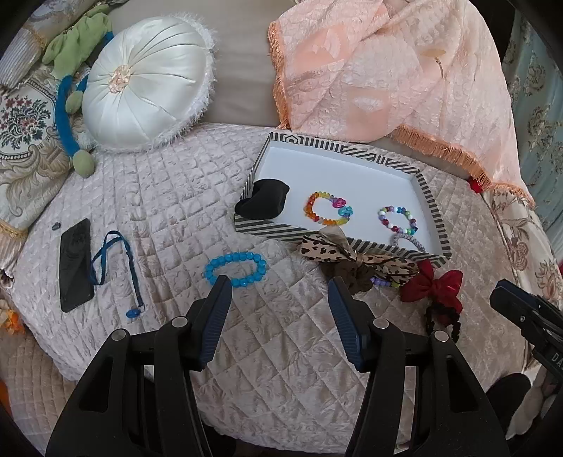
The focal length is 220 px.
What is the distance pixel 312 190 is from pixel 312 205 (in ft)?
0.122

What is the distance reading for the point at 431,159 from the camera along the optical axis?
473 mm

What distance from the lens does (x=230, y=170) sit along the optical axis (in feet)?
1.242

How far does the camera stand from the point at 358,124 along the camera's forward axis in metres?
0.444

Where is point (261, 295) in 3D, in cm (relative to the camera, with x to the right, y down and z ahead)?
(-1.9, 7.4, 23.9)

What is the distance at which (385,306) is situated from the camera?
0.238 metres

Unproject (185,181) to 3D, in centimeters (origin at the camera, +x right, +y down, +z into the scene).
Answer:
(-16.5, -8.7, 35.1)

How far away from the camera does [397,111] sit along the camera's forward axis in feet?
1.272

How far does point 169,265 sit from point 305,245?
17.1 cm

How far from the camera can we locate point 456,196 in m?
0.411

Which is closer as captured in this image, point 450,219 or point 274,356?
point 274,356

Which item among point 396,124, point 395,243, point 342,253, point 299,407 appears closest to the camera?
point 299,407

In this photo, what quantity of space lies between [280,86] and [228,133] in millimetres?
167

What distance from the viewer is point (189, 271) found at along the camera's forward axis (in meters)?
0.250

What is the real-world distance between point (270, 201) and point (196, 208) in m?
0.133

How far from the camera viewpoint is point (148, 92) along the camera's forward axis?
0.324 meters

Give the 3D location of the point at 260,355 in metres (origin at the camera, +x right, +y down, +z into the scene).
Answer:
(-0.018, 0.129, 0.197)

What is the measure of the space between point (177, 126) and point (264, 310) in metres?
0.405

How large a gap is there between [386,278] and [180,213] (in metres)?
0.304

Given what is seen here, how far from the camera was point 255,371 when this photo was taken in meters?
0.188

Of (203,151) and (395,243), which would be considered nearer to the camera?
(395,243)

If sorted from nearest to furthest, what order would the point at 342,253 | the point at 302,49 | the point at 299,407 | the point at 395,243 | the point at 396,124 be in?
the point at 299,407
the point at 342,253
the point at 395,243
the point at 302,49
the point at 396,124

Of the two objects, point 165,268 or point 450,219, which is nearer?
point 165,268
